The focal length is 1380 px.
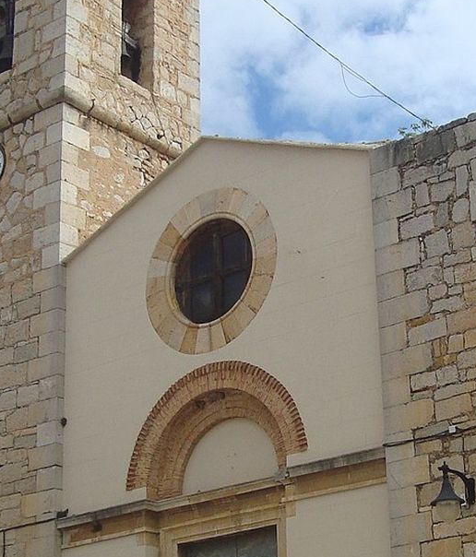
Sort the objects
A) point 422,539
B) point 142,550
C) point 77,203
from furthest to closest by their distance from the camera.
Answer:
point 77,203 → point 142,550 → point 422,539

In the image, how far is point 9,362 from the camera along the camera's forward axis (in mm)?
19925

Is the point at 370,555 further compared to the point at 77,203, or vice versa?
the point at 77,203

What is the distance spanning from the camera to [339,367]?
16.1m

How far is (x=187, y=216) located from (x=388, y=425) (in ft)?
15.6

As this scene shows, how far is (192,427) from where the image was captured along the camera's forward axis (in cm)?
1774

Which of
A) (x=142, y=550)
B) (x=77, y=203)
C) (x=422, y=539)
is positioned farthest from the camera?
(x=77, y=203)

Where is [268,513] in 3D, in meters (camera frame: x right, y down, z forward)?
(0.37, 2.84, 16.52)

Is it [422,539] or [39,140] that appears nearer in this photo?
[422,539]

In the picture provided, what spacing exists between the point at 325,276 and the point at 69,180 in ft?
17.8

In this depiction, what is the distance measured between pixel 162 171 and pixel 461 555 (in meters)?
8.37

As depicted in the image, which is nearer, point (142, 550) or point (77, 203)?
point (142, 550)

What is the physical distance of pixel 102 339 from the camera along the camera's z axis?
18922 millimetres

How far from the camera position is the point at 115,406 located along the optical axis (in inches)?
725

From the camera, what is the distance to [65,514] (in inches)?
724

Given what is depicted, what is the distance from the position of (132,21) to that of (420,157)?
886 centimetres

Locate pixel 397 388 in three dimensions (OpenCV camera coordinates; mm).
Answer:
(1782, 1232, 15322)

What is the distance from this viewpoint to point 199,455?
1770cm

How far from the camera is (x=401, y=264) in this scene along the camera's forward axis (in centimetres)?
1574

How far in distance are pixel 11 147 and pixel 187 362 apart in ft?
18.0

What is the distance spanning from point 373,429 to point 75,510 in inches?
192

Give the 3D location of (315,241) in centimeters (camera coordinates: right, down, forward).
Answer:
(95, -45, 1682)

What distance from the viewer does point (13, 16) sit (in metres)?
22.8
